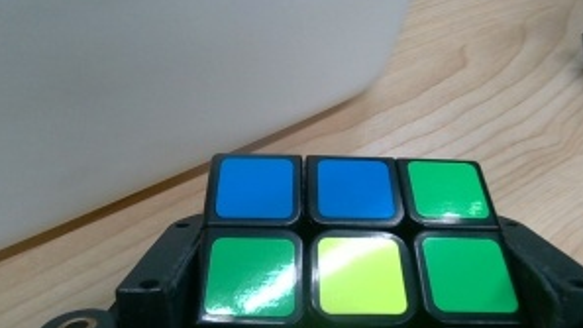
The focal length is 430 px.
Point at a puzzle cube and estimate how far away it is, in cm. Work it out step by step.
Location: (354, 307)
Endpoints: (195, 303), (521, 303)
Span in the image = 521 - 195 = 326 px
Physical span ~ 5.8 cm
Depth = focal length * physical span / span in the image = 430 * 5.8 / 326 = 7.7 cm
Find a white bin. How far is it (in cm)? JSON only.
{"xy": [79, 91], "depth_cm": 10.4}
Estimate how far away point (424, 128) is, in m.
0.197
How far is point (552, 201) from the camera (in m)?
0.183
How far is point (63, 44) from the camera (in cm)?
9.2
